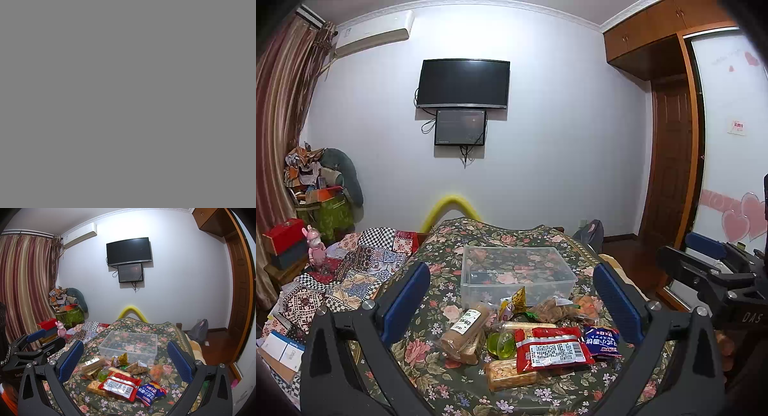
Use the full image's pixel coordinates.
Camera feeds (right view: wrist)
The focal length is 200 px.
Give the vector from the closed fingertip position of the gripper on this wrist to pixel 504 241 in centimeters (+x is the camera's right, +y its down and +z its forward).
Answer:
(-3.3, 10.5, 67.0)

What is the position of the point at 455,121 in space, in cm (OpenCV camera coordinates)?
(-43.6, -64.6, 135.1)

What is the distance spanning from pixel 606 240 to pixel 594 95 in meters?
1.585

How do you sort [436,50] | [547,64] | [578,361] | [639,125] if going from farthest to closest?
1. [639,125]
2. [547,64]
3. [436,50]
4. [578,361]

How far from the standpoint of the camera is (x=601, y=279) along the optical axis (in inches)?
3.92

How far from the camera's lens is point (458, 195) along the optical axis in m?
1.585

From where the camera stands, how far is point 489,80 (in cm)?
131.6

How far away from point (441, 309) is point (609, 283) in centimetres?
38.3

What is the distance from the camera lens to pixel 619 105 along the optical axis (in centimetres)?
167.0

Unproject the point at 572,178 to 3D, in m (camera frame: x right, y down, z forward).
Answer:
(0.558, -0.266, 1.771)

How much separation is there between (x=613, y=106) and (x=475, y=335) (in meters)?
2.175

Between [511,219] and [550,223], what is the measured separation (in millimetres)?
378

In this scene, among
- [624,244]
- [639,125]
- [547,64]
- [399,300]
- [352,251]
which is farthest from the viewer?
[624,244]

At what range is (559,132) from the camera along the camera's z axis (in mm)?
1623

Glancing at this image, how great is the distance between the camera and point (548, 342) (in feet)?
0.827

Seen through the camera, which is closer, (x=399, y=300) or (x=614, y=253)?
(x=399, y=300)

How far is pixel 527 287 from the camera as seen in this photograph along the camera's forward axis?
378 millimetres

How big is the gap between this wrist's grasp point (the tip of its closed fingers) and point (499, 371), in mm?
220

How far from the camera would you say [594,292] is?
45.3 centimetres

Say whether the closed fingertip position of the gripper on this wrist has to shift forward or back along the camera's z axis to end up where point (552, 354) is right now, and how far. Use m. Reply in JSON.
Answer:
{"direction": "forward", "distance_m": 0.098}

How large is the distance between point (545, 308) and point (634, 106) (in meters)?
2.331

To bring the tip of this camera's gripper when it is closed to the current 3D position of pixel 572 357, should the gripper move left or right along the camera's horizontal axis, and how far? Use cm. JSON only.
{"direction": "right", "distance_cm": 9.0}

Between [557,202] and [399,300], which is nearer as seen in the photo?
[399,300]

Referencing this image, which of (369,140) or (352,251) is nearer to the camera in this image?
(352,251)

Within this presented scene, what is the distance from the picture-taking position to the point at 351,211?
1.356 meters

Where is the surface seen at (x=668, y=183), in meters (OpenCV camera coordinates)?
(1.656, -0.247, 1.599)

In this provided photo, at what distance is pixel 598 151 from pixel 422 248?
5.759 ft
